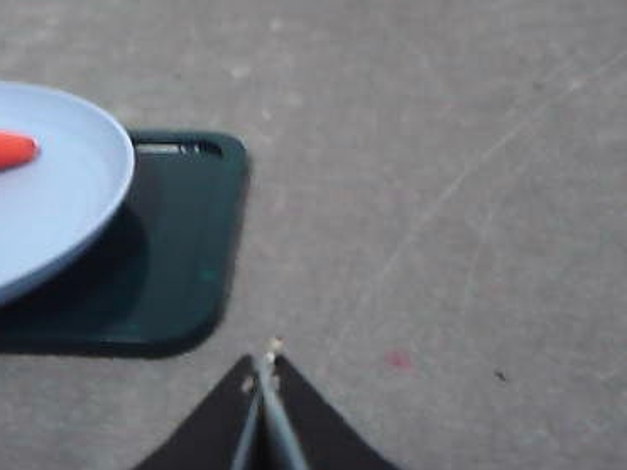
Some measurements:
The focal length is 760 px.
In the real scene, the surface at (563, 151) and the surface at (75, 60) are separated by 316 millimeters, point to point.
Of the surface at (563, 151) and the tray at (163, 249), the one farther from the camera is the surface at (563, 151).
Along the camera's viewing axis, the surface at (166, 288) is 317 millimeters out.
